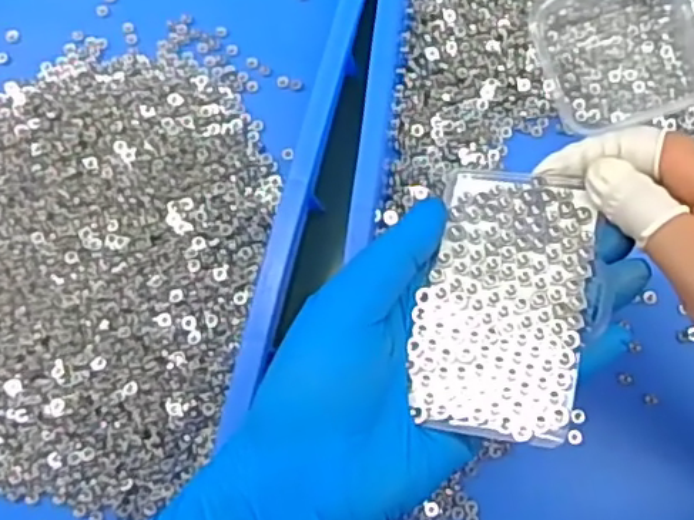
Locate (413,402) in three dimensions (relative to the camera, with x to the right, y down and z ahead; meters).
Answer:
(0.024, 0.049, 0.271)

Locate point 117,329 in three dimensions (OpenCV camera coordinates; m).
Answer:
(-0.110, 0.035, 0.417)

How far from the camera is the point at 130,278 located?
0.42 metres

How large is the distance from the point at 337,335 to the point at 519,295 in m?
0.06

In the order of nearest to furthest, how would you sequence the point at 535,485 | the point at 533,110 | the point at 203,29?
the point at 535,485
the point at 533,110
the point at 203,29

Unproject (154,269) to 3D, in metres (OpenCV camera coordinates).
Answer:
(-0.094, 0.005, 0.423)

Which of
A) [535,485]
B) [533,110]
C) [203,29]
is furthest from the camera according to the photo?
[203,29]

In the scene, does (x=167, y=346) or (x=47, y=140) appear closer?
(x=167, y=346)

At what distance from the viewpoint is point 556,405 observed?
0.25 metres

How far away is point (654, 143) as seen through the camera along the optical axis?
0.858 ft

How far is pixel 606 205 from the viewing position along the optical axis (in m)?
0.26

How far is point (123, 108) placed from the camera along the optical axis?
458 millimetres

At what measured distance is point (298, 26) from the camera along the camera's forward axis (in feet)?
1.53

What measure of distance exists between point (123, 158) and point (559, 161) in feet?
0.84

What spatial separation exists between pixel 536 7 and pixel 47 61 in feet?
0.91

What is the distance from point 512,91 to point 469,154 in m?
0.04

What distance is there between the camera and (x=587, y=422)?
1.256ft

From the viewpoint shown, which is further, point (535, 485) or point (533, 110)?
point (533, 110)

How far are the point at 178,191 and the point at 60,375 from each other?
108mm

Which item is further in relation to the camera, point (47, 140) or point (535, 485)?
point (47, 140)

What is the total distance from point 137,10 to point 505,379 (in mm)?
335

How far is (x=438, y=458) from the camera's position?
10.51 inches

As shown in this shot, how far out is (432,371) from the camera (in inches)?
10.72
